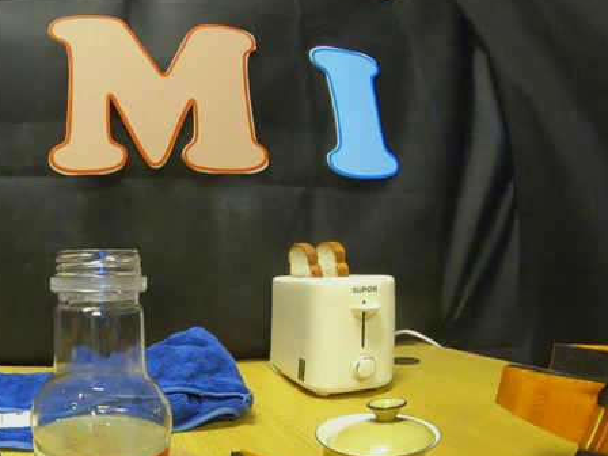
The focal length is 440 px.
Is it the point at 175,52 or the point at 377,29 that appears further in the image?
the point at 377,29

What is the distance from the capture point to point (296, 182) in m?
0.727

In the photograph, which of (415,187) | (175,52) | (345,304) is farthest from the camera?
(415,187)

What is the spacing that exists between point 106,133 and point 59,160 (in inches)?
3.40

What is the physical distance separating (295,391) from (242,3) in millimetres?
746

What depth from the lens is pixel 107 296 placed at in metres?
0.138

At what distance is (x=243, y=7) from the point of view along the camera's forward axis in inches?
28.71

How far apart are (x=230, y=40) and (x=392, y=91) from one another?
0.346 m

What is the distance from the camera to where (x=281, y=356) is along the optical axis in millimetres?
597

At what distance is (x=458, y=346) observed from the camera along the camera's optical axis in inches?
33.33

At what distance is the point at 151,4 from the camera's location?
646 mm

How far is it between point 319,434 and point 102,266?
0.643 feet

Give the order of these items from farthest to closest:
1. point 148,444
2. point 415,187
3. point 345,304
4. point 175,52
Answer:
1. point 415,187
2. point 175,52
3. point 345,304
4. point 148,444

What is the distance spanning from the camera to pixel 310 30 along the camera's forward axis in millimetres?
786

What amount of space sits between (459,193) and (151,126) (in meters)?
0.631

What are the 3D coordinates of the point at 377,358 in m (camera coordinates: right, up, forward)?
(0.099, -0.170, 0.504)

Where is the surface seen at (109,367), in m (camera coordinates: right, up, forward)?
(-0.066, -0.056, 0.134)

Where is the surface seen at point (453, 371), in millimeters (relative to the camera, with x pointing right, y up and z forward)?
(242, -220, 593)

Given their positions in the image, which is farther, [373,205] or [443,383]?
[373,205]

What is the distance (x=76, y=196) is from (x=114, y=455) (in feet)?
1.786

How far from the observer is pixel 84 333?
13.3cm

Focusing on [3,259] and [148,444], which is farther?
[3,259]

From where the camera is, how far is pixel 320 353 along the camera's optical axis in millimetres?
491
